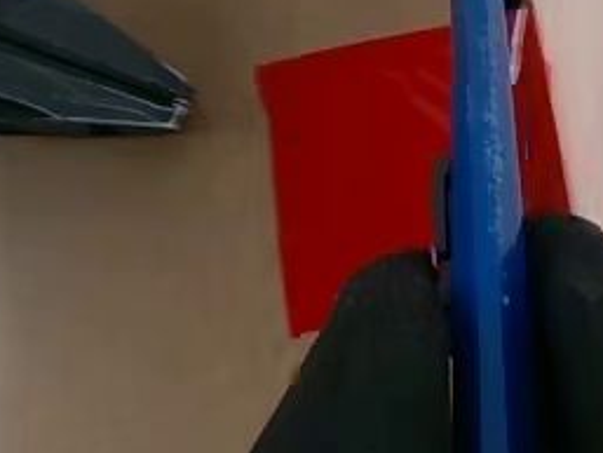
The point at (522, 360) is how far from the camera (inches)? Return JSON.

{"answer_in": 2.8}

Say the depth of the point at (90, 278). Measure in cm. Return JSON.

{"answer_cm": 14.3}

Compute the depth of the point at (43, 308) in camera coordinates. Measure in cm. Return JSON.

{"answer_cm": 14.4}

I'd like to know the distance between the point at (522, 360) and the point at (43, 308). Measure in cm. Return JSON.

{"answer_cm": 9.1}

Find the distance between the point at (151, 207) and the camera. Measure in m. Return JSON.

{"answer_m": 0.141}

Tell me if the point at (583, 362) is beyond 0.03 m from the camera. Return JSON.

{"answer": true}

